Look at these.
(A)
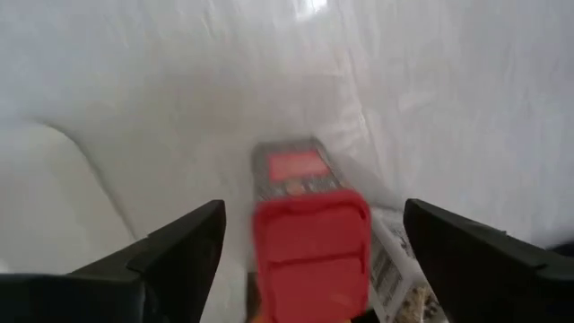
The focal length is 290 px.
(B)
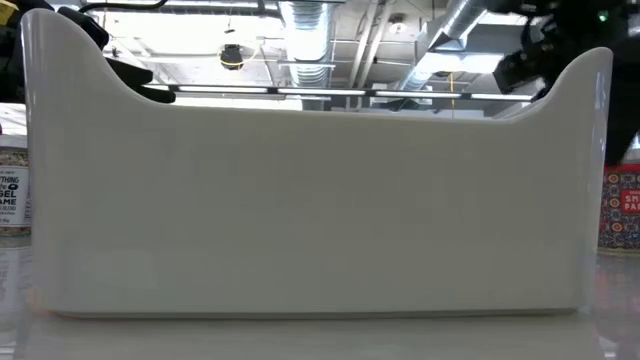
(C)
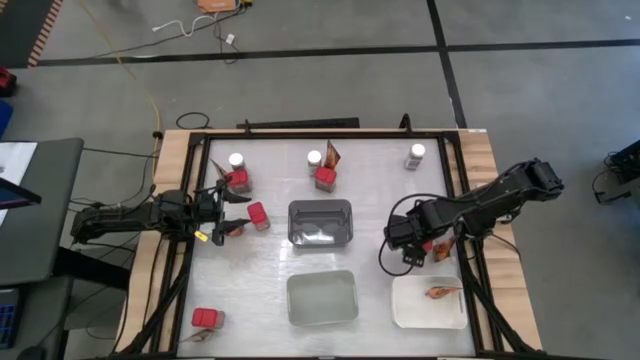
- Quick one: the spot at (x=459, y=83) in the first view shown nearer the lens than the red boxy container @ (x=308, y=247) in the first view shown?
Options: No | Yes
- No
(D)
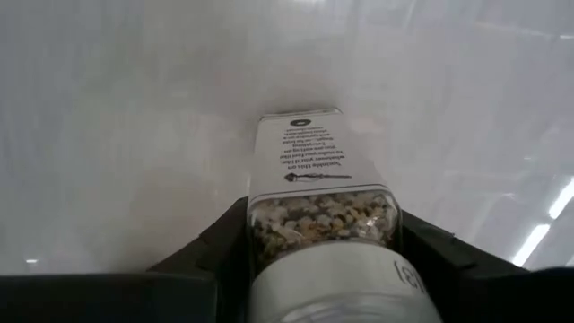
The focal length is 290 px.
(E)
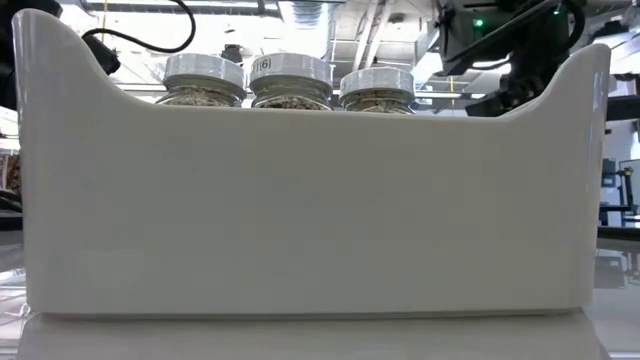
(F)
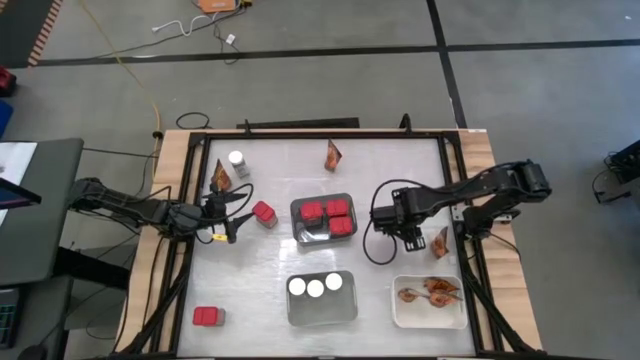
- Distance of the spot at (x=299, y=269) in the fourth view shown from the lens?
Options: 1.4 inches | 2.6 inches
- 2.6 inches
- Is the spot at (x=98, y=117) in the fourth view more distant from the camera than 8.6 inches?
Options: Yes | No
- No
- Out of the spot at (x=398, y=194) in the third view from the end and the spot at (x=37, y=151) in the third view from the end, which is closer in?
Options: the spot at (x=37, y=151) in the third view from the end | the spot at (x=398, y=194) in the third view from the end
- the spot at (x=37, y=151) in the third view from the end
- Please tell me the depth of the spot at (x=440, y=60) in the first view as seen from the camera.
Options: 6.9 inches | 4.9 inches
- 6.9 inches
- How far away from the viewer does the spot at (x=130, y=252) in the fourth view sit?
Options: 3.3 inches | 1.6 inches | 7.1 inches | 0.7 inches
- 7.1 inches
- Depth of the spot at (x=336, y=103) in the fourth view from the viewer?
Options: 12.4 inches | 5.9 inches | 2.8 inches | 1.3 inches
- 5.9 inches
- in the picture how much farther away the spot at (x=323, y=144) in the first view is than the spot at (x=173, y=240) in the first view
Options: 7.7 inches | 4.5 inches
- 4.5 inches
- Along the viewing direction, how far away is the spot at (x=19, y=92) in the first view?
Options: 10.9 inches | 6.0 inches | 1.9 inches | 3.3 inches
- 6.0 inches
